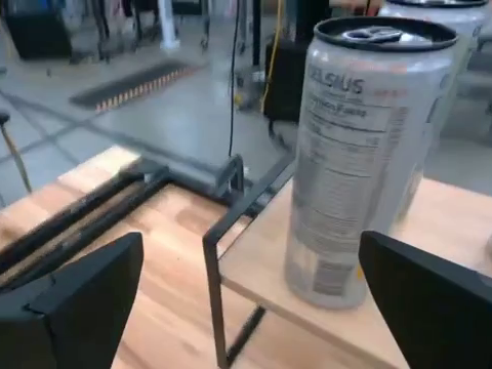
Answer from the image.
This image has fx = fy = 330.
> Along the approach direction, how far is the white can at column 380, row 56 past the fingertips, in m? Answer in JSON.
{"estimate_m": 0.033}
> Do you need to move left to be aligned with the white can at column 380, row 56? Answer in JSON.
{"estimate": false}
